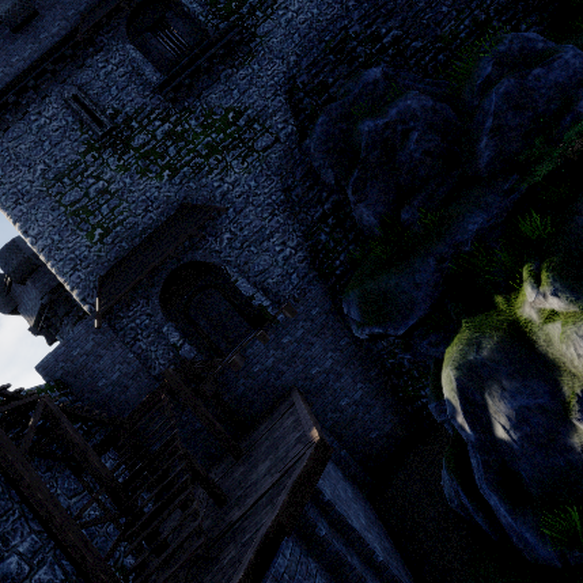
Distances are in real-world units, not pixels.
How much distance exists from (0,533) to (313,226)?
495 inches

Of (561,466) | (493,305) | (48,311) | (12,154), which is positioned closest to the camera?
(561,466)

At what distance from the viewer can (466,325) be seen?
10194 mm

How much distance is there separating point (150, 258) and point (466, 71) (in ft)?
41.5

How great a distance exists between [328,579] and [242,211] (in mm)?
11974

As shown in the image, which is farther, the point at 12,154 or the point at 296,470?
the point at 12,154

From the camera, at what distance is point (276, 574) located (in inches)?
285

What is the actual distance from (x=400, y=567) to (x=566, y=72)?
1303cm

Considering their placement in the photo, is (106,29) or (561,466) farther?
(106,29)

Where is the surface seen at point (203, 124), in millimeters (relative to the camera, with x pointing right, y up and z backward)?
(-3576, 6766, -16638)

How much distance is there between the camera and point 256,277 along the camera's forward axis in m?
16.5

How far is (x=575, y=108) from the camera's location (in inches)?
451

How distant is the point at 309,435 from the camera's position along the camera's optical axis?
9.94 meters

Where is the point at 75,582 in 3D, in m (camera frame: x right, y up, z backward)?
(-4.80, -6.34, -9.89)

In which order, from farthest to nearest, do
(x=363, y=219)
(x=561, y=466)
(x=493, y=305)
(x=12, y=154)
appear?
1. (x=12, y=154)
2. (x=363, y=219)
3. (x=493, y=305)
4. (x=561, y=466)

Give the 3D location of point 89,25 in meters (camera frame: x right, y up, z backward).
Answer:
(-7.98, 10.51, -15.42)

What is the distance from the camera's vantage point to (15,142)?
1605 cm

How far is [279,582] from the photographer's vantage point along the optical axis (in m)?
7.20

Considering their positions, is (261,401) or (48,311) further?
(48,311)

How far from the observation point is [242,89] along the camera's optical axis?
16.8m

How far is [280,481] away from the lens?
9155 mm

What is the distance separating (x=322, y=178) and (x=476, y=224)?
5679 mm

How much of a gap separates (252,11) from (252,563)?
61.5 ft
